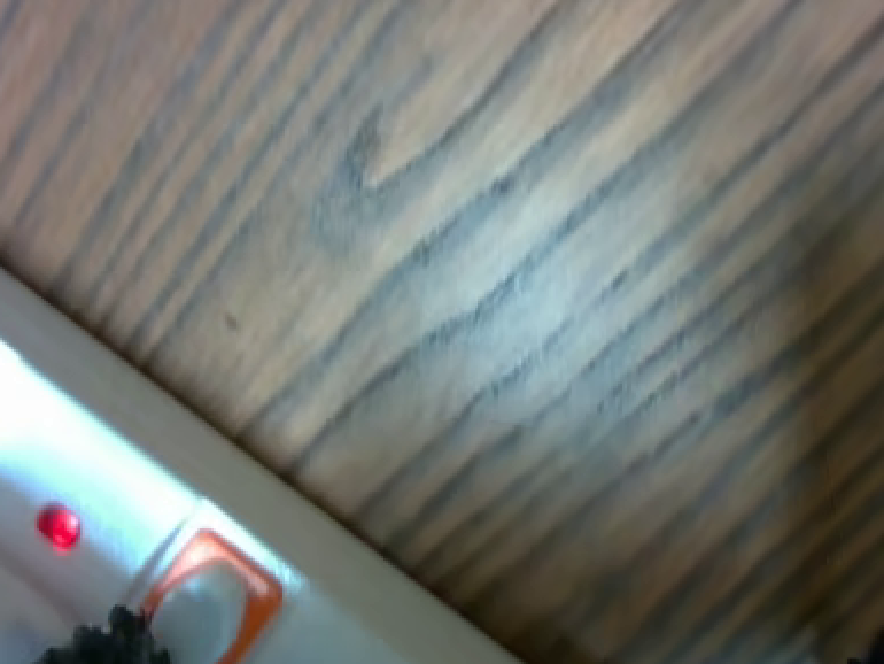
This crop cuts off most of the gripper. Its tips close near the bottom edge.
Operator: If I wanted my jaws lined up with the small red light, how far would I slide sideways?
Robot: 0.064m left.
Operator: Along the line the hand is pointing, how far ahead of the fingertips does the small red light lie?
Robot: 0.014m.
